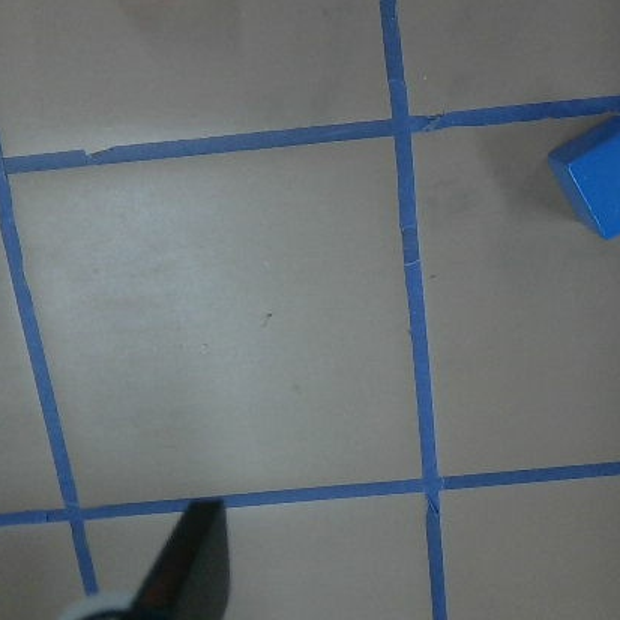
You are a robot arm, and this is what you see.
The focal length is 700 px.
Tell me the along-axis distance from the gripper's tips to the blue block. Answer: That'd be 219 mm.
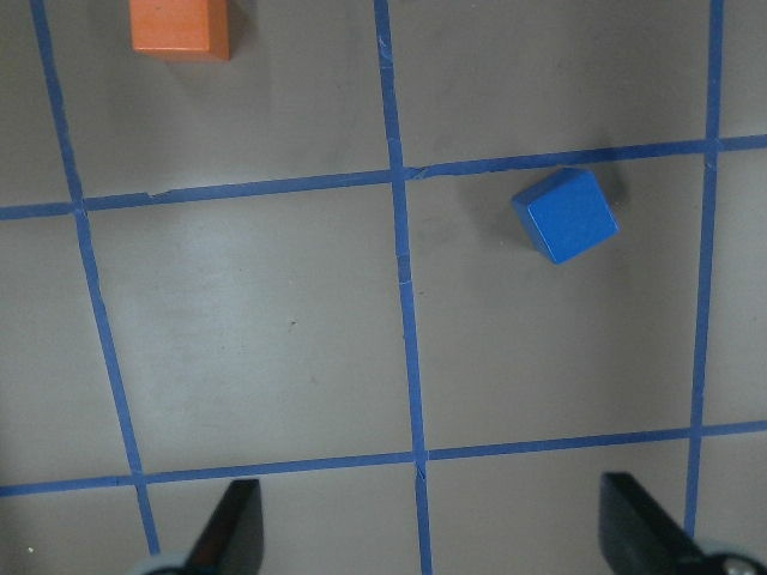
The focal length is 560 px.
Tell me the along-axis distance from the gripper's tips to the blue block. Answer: That'd be 229 mm.
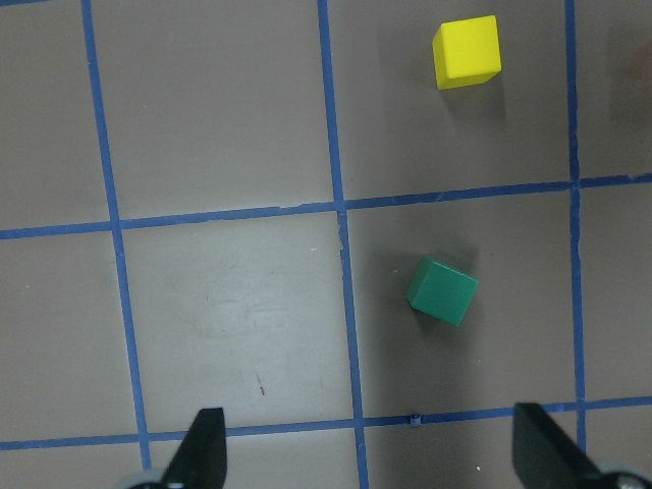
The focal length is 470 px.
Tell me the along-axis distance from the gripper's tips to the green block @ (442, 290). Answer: That'd be 288 mm.
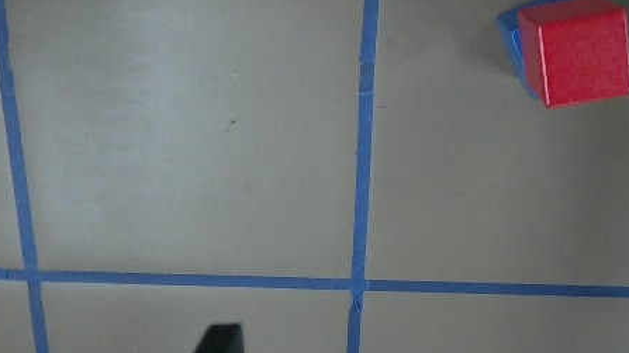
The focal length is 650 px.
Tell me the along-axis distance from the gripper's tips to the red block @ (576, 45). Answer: That'd be 199 mm.
